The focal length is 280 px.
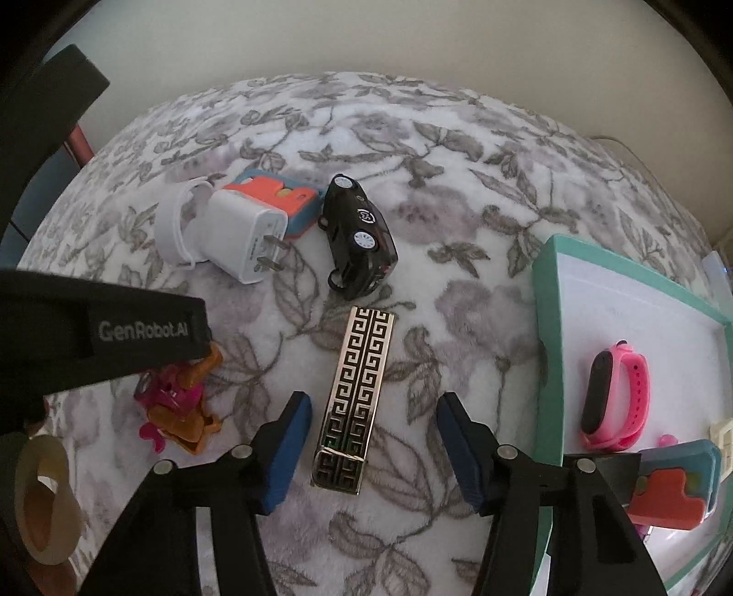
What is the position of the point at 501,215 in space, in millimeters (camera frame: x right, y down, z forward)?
(88, -73, 165)

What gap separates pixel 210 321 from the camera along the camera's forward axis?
0.14m

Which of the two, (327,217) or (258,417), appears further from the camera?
(327,217)

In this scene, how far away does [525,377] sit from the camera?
0.13m

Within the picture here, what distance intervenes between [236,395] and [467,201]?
184 mm

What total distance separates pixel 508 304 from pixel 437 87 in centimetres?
32.7

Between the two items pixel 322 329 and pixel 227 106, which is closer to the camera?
pixel 322 329

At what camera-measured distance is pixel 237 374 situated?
0.13m

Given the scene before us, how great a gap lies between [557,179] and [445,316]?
0.18 meters

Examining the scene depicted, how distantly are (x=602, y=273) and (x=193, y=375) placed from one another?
0.24m

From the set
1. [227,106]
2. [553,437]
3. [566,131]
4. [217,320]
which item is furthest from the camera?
[227,106]

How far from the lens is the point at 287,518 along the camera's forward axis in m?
0.10

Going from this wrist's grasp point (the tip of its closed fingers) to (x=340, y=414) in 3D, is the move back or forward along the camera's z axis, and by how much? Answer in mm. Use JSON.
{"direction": "back", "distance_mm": 21}

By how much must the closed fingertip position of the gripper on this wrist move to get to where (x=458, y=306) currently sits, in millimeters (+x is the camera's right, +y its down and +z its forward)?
(44, -45, 13)

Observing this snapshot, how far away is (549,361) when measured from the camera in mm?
111

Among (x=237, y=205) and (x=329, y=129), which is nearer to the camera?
(x=237, y=205)

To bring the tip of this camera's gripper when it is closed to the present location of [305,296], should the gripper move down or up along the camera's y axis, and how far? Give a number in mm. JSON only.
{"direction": "up", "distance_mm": 50}

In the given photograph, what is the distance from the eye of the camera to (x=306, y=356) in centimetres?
13.3

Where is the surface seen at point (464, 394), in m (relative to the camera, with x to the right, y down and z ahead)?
(0.044, 0.034, 0.125)

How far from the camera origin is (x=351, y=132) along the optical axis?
209 mm

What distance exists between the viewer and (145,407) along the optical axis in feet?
0.30

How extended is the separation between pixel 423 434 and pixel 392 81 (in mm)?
410

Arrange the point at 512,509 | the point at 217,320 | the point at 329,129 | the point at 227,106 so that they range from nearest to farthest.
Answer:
1. the point at 512,509
2. the point at 217,320
3. the point at 329,129
4. the point at 227,106

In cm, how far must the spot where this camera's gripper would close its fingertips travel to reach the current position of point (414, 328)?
4.0

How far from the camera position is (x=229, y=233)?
12.8 cm

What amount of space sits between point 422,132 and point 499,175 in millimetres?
80

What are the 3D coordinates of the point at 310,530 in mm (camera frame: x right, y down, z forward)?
(-27, 93, 100)
